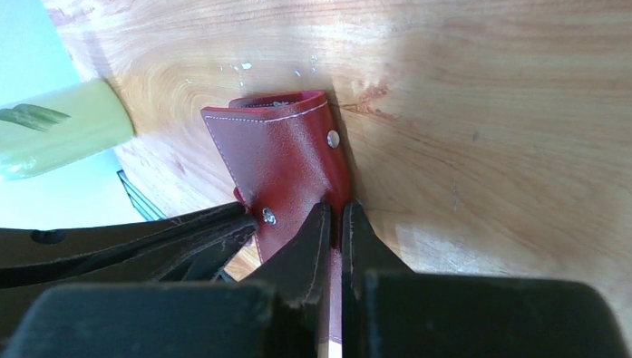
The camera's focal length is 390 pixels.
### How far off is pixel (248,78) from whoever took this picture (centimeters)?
Looks like 17.6 centimeters.

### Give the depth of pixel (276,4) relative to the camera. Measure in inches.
Estimated at 5.3 inches.

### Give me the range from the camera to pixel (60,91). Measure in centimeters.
Pixel (60,91) sits about 40.9 centimeters away.

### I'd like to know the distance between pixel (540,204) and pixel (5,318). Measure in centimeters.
I'd say 13.3 centimeters.

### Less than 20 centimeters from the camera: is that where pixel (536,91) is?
Yes.

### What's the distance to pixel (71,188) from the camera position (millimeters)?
About 659 millimeters.

